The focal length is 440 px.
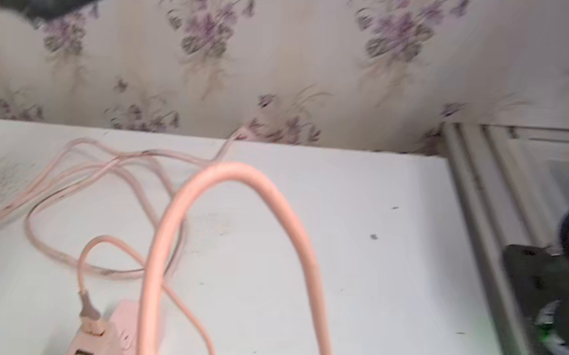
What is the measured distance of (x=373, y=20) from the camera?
615 mm

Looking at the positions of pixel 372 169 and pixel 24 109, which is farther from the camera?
pixel 24 109

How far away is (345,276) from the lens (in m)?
0.445

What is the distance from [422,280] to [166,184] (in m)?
0.279

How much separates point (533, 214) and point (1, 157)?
61.9 centimetres

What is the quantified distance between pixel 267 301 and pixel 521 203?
0.301 m

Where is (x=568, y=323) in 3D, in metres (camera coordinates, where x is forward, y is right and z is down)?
(0.399, 0.202, 0.107)

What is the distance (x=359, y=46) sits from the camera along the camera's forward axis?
63.1cm

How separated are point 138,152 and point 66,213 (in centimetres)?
12.3

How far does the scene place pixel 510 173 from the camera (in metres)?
0.602

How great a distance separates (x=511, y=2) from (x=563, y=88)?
0.126 m

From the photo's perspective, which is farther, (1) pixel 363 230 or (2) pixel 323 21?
(2) pixel 323 21

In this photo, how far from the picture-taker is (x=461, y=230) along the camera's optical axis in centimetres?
51.8

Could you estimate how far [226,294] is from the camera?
40.5cm

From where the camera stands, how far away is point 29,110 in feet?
2.210

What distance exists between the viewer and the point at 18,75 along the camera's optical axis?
64.2 centimetres

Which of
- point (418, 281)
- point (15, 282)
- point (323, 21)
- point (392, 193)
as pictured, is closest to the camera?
point (15, 282)

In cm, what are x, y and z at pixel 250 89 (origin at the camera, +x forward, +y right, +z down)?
(65.7, -5.4, -11.4)

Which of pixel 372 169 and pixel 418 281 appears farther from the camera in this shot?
pixel 372 169

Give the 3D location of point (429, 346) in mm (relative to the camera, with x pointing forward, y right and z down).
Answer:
(400, 113, 133)

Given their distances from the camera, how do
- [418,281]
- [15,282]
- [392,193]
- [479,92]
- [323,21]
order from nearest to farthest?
1. [15,282]
2. [418,281]
3. [392,193]
4. [323,21]
5. [479,92]

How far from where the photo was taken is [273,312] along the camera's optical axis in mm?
398

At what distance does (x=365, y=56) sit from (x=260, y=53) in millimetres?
129
